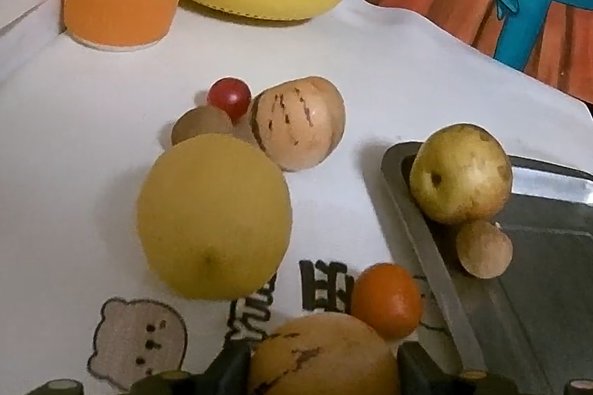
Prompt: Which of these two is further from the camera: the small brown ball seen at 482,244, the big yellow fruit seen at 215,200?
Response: The small brown ball

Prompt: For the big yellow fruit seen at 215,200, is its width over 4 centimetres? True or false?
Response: True

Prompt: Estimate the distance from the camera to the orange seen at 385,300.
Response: 18.6 centimetres

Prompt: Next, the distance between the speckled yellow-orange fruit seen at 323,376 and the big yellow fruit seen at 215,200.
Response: 6.3 centimetres

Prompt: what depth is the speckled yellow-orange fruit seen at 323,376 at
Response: 12.6 centimetres

